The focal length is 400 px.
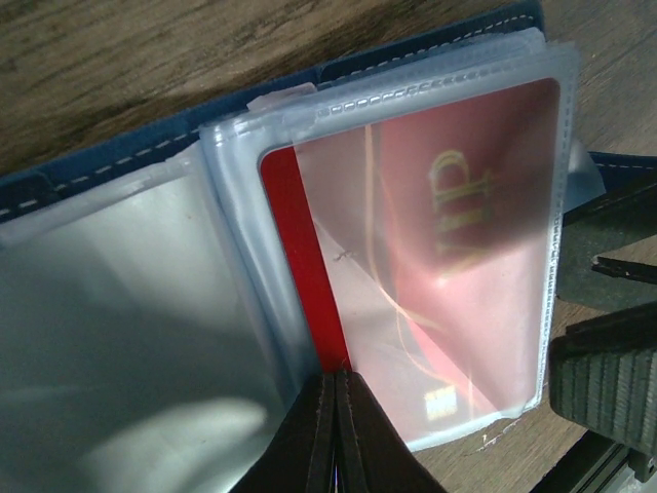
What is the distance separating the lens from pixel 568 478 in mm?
239

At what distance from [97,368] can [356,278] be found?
50 millimetres

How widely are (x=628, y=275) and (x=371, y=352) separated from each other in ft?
0.198

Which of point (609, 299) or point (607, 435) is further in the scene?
point (609, 299)

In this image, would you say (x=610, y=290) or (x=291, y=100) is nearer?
(x=291, y=100)

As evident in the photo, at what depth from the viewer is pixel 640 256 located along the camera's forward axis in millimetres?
173

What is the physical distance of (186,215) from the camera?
6.7 cm

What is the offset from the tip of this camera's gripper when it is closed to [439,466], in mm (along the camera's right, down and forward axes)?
(40, 46, 54)

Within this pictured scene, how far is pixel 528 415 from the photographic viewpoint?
0.173 meters

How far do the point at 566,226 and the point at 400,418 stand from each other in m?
0.062

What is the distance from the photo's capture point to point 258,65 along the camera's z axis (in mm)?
66

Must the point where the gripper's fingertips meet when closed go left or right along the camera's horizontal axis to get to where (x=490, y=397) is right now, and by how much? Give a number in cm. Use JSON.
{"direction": "right", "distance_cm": 4.3}

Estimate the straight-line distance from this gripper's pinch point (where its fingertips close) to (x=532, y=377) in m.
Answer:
0.055

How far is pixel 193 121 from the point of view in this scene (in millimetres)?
63

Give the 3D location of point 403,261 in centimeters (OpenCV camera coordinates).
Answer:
(1.4, 0.2, 8.2)

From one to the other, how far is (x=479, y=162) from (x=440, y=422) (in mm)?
72

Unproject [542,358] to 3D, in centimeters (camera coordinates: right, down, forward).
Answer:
(5.6, 2.9, 10.6)

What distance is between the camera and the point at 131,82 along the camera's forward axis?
58mm

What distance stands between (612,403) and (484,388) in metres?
0.049

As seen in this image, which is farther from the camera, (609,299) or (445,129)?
(609,299)

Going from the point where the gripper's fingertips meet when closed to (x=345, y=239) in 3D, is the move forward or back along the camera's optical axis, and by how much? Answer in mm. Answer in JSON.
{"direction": "back", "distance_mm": 19}

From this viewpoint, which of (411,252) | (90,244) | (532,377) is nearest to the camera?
(90,244)

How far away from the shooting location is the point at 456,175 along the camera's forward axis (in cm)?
7.5

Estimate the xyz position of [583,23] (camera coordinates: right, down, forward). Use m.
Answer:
(0.064, -0.058, 0.101)

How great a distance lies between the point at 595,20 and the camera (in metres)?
0.103

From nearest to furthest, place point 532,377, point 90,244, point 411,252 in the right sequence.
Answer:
point 90,244 < point 411,252 < point 532,377
